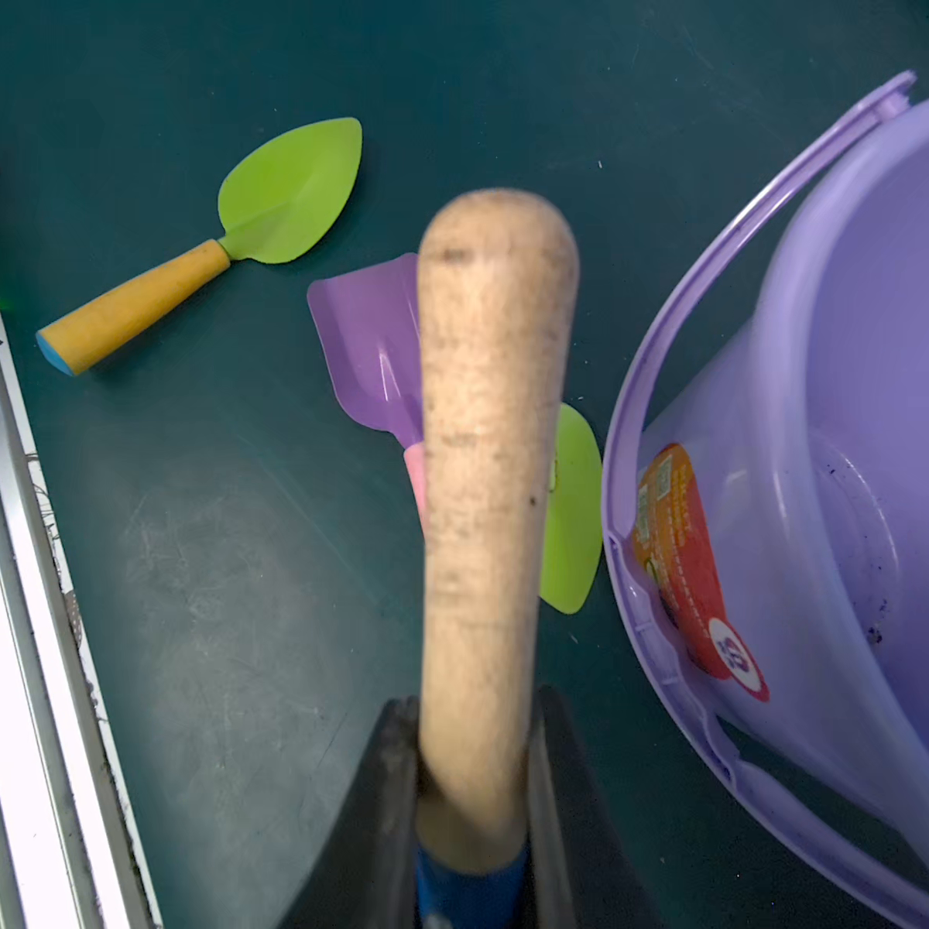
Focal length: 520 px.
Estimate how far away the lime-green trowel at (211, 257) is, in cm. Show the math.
Real size ≈ 21.2 cm
Opposite edges: (73, 374), (361, 132)
Size in pixels = √((361 - 73)² + (374 - 132)²) = 376 px
Depth = focal length · real size / size in pixels = 520 · 21.2 / 376 = 29.3 cm
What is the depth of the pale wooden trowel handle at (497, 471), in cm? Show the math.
Real size ≈ 8.6 cm
Opposite edges: (496, 869), (498, 190)
Size in pixels = √((498 - 496)² + (869 - 190)²) = 679 px
Depth = focal length · real size / size in pixels = 520 · 8.6 / 679 = 6.6 cm
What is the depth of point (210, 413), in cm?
28.9
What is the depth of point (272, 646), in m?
0.26
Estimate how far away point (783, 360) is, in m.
0.11
